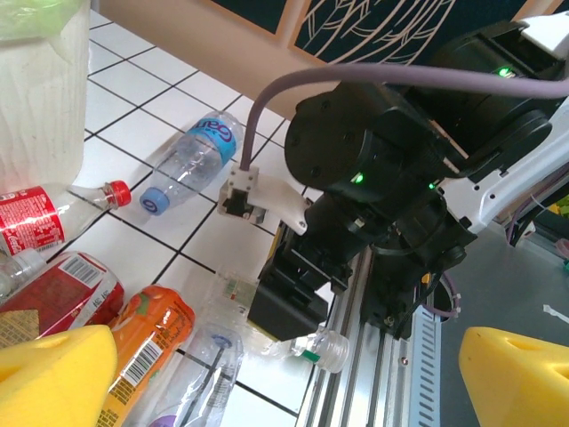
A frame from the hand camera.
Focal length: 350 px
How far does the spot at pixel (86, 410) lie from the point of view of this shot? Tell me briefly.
The depth is 0.082 m.

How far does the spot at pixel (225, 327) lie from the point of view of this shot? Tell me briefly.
The depth is 0.351 m.

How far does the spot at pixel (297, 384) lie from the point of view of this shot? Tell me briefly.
The depth is 0.371 m.

